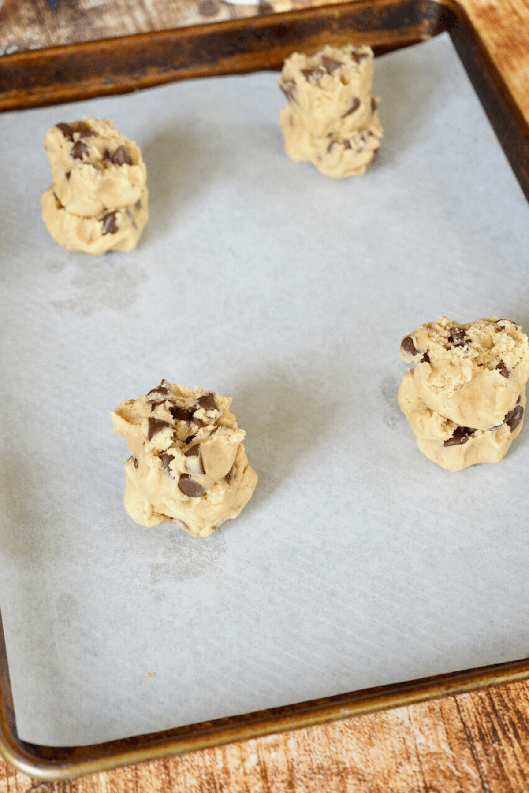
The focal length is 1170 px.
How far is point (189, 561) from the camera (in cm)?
56.6
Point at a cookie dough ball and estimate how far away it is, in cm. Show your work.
Location: (183, 459)
Endpoints: (153, 389), (213, 531)
Size in the image = √((213 − 153)² + (531 − 389)²) = 154 px
True size ≈ 7.3 cm
Depth = focal length × true size ÷ size in the image = 1170 × 7.3 ÷ 154 = 55.5 cm
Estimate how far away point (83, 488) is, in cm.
58.6
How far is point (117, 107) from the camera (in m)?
0.723
